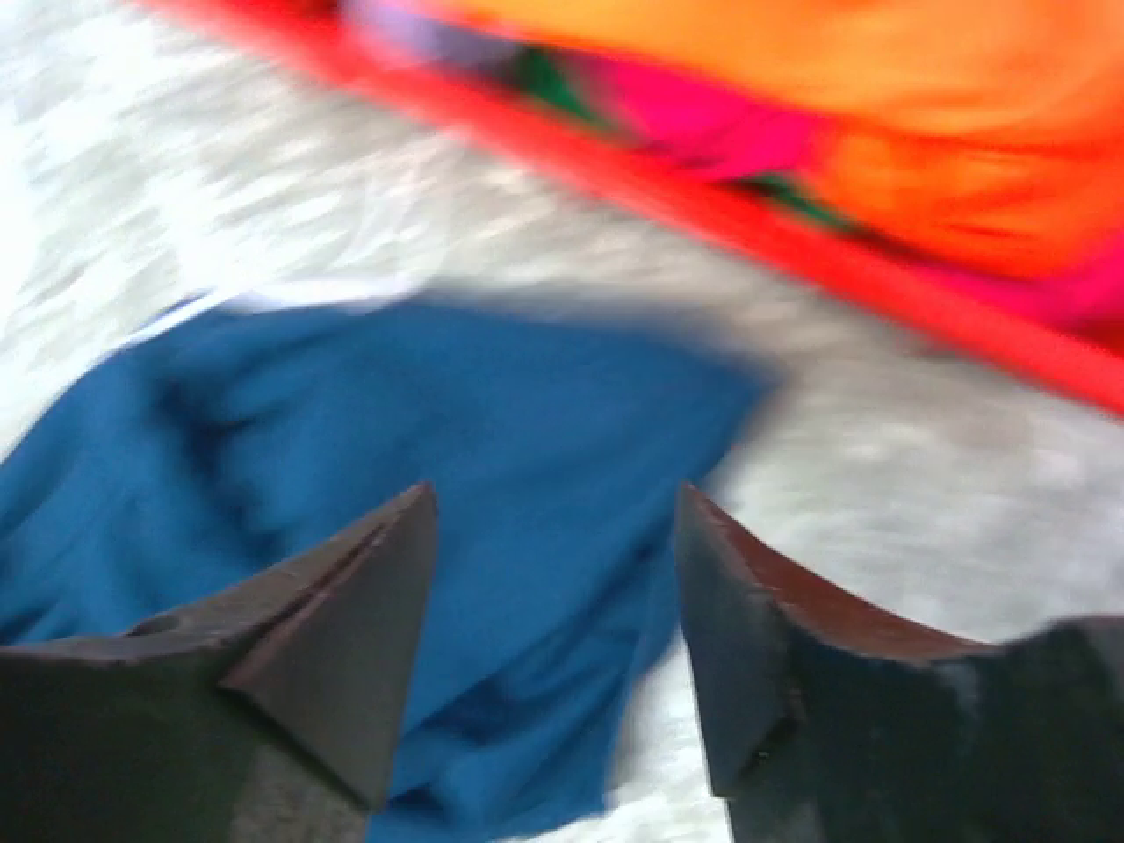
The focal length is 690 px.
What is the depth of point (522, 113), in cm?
27.2
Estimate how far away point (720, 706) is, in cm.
10.1
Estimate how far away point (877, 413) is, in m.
0.27
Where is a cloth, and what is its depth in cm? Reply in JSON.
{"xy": [229, 439], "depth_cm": 28.1}
